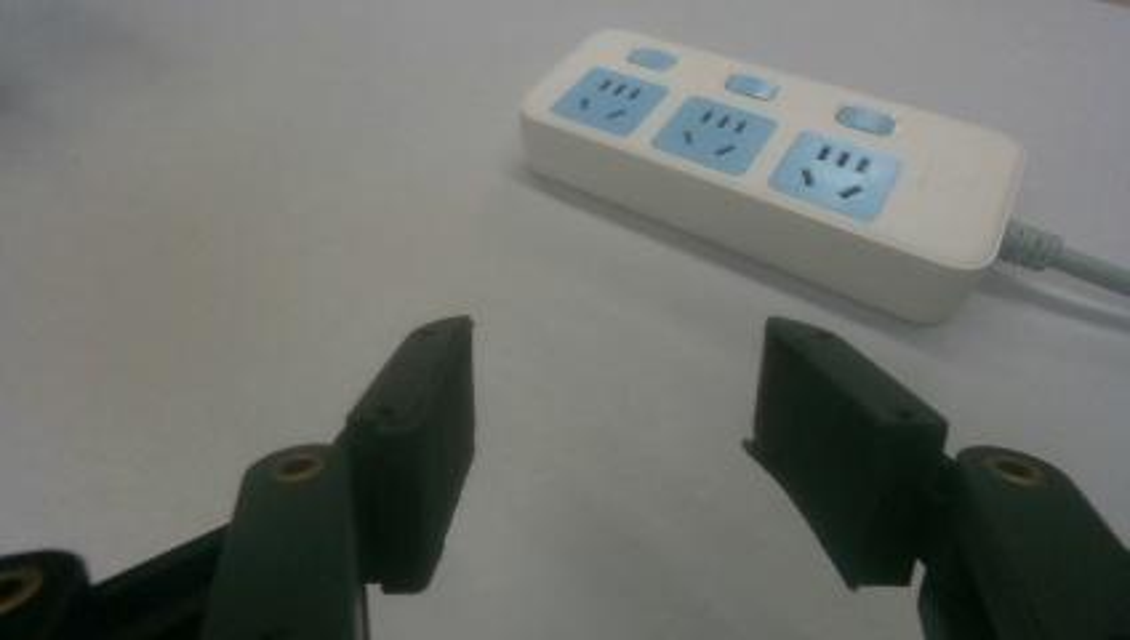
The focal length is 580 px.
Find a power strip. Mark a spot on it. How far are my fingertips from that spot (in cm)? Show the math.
Where the fingertips would meet: pixel (610, 353), depth ≈ 11.2 cm
Power strip: pixel (838, 182), depth ≈ 18.3 cm
Ahead = object depth − fingertip depth = 18.3 − 11.2 = 7.1 cm
Right of the fingertips ≈ 7.8 cm
Down from the fingertips ≈ -5.0 cm
Straight-line distance = √(ahead² + right² + down²) = √(7.1² + 7.8² + (-5.0)²) = 11.7 cm
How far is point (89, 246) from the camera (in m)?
0.23
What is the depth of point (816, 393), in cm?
8.2
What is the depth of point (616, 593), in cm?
14.6
